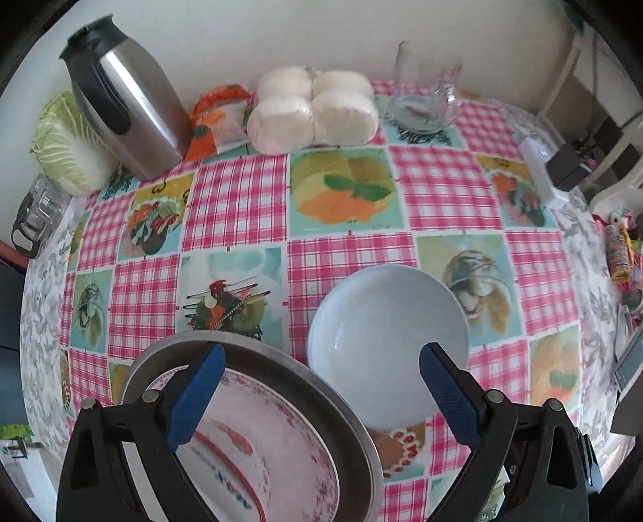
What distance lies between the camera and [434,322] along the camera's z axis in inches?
6.70

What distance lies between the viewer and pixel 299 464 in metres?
0.15

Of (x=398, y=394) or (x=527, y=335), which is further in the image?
(x=527, y=335)

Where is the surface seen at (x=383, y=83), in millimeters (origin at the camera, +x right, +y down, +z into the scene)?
(106, -327, 315)

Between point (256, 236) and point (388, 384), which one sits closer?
point (388, 384)

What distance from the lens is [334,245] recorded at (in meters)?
0.23

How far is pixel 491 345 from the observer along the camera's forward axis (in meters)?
0.19

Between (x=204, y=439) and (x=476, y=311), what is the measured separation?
10.98 inches

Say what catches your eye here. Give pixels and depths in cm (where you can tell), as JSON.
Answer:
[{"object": "steel plate", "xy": [322, 393], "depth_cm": 14.0}, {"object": "cabbage", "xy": [64, 149]}, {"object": "glass mug", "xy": [426, 93]}, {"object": "steel thermos jug", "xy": [124, 105]}, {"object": "floral plate", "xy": [256, 449], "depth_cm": 15.9}, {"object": "white bowl", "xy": [386, 341], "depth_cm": 18.1}]

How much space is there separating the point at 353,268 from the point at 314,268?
36 mm

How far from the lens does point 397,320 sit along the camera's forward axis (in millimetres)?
182

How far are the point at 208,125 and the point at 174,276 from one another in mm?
193

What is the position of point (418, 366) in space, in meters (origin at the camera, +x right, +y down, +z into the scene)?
(0.076, 0.070, 0.171)

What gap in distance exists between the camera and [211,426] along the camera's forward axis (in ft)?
0.55

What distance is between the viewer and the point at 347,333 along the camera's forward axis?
182 millimetres

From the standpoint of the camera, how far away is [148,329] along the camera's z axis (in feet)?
0.73

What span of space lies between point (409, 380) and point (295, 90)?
1.012 feet

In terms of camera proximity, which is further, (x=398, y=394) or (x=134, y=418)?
(x=398, y=394)
